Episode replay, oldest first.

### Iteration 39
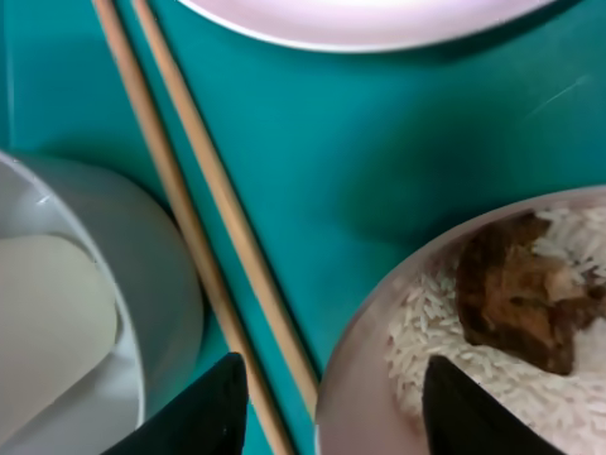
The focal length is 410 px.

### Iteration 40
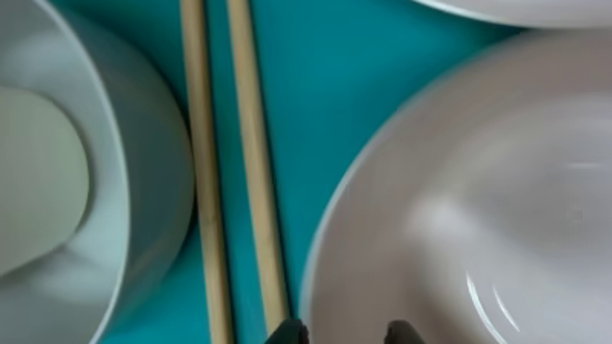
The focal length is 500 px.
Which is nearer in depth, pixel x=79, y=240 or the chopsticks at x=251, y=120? The chopsticks at x=251, y=120.
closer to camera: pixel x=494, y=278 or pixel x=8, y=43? Pixel x=494, y=278.
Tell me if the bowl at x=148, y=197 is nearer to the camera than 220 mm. Yes.
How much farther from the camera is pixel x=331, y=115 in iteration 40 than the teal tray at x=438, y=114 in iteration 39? 36 mm.
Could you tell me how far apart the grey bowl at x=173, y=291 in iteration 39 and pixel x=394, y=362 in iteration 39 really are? 71 mm.
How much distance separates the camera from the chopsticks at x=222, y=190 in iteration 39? 141 mm.
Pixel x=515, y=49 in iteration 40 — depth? 118 mm.
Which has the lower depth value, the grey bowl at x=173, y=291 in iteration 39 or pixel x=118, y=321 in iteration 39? The grey bowl at x=173, y=291 in iteration 39.
